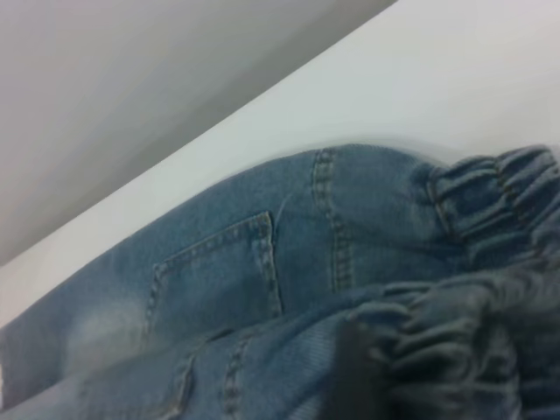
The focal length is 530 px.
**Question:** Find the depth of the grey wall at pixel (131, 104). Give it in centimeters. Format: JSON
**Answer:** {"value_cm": 40.3}

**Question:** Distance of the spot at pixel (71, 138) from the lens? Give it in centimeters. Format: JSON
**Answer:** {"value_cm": 43.5}

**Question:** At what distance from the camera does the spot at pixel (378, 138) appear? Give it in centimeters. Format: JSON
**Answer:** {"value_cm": 23.0}

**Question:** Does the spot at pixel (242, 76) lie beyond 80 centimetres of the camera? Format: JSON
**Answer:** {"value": false}

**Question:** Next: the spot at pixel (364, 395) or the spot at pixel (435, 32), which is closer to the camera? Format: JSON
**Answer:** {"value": "spot at pixel (364, 395)"}

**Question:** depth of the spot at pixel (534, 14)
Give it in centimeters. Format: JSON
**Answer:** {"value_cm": 19.2}

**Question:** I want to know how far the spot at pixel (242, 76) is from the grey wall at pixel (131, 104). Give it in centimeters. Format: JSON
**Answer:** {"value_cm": 8.8}

